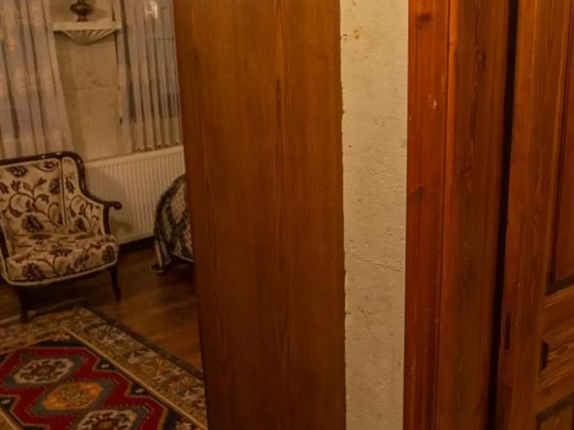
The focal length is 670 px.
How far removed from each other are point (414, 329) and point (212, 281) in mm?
801

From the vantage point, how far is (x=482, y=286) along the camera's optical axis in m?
1.43

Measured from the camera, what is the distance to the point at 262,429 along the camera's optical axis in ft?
6.58

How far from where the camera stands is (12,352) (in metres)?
3.68

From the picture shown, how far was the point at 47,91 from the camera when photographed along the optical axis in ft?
15.0

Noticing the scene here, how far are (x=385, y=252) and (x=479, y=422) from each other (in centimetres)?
48

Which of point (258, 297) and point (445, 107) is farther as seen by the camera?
point (258, 297)

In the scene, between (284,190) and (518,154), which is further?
(284,190)

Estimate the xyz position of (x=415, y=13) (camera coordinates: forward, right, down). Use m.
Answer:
(1.25, 0.24, -0.38)

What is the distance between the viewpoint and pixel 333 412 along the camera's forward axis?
1729 millimetres

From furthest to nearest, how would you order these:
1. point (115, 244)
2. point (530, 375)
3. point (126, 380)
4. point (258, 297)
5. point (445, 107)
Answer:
point (115, 244)
point (126, 380)
point (258, 297)
point (530, 375)
point (445, 107)

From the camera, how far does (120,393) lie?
3.20 meters

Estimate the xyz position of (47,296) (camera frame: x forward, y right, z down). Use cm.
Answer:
(442, -152, 53)

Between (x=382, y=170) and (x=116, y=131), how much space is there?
3961 millimetres

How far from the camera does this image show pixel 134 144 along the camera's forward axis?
5.12 meters

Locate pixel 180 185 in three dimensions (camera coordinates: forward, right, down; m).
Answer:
(4.46, -0.68, -0.19)

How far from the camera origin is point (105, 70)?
4931 mm

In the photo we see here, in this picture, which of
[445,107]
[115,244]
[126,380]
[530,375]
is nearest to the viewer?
[445,107]

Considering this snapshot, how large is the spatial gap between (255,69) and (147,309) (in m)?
2.77

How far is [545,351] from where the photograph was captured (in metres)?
1.58

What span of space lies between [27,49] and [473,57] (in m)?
3.86

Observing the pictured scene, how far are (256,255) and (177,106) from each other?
3424mm

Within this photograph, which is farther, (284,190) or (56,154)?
(56,154)
